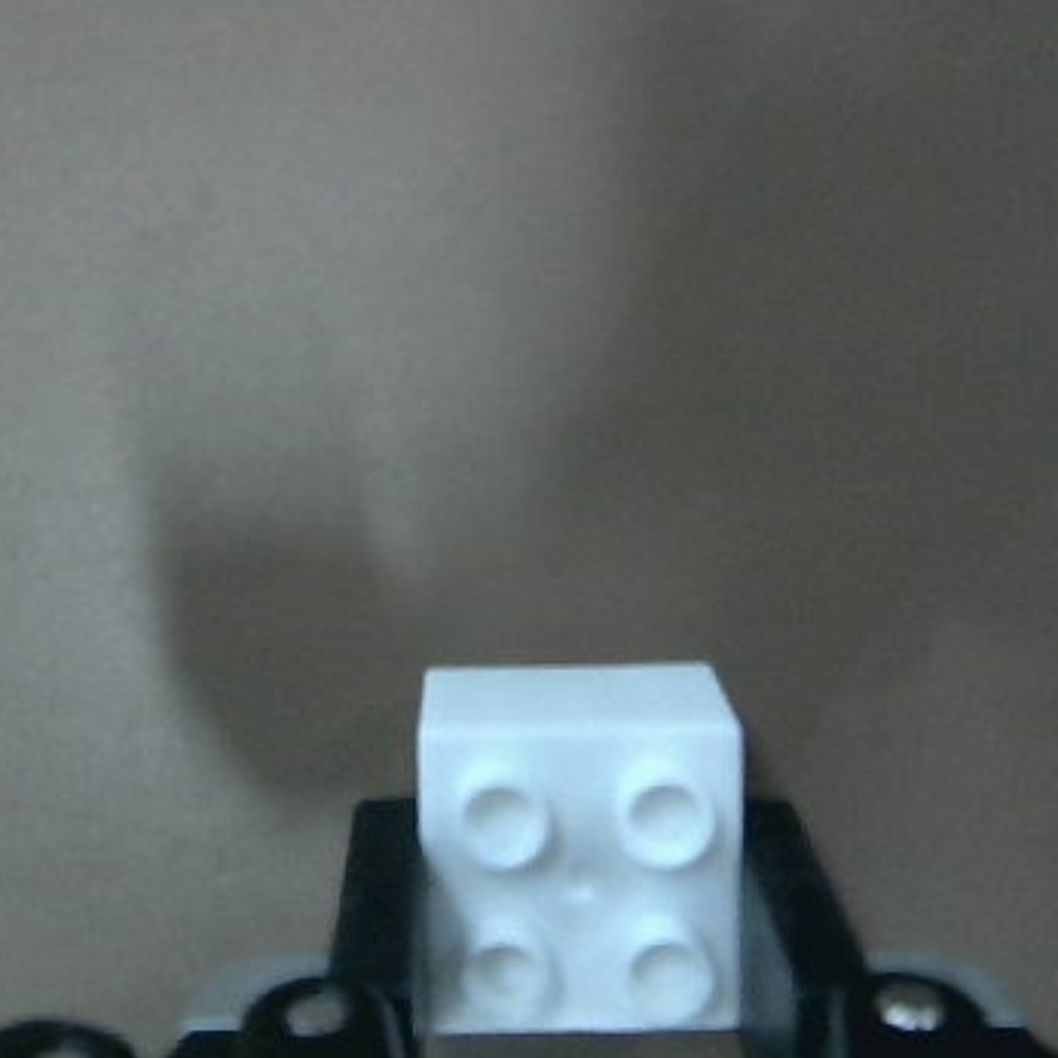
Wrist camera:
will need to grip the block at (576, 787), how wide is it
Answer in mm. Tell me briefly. Probably around 32 millimeters.
